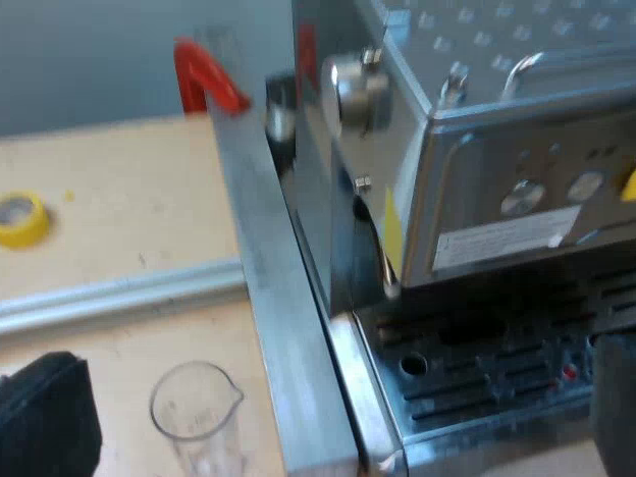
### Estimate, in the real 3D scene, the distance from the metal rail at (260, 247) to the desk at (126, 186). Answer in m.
I'd say 0.211 metres.

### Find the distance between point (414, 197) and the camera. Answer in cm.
Estimated at 25.9 centimetres.

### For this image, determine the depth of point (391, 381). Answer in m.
It's 0.454 metres away.

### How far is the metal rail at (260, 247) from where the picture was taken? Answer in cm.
Roughly 54.9 centimetres from the viewpoint.

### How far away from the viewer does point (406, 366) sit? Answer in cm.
Estimated at 46.4 centimetres.

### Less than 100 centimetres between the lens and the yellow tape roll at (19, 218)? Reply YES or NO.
YES

